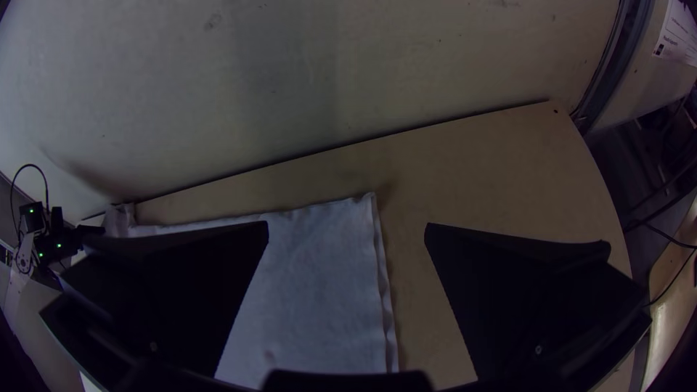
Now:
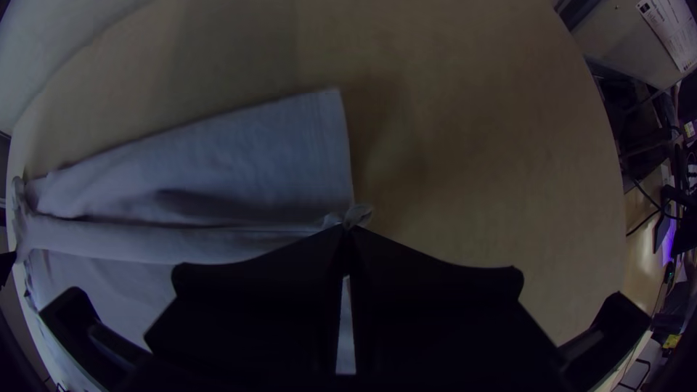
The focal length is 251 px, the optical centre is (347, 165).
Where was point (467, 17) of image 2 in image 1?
[493, 208]
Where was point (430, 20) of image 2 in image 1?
[461, 226]
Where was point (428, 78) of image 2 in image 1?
hidden
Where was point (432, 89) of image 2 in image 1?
hidden
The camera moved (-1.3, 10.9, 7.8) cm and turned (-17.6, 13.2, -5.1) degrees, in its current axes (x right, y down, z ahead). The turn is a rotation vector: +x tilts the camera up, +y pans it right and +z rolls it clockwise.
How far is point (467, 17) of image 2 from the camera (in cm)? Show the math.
In image 1: (493, 208)
Lens distortion: too large to triangulate
Depth ≈ 16.9 cm
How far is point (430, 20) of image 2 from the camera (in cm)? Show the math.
In image 1: (461, 226)
Lens distortion: too large to triangulate
Depth ≈ 16.6 cm
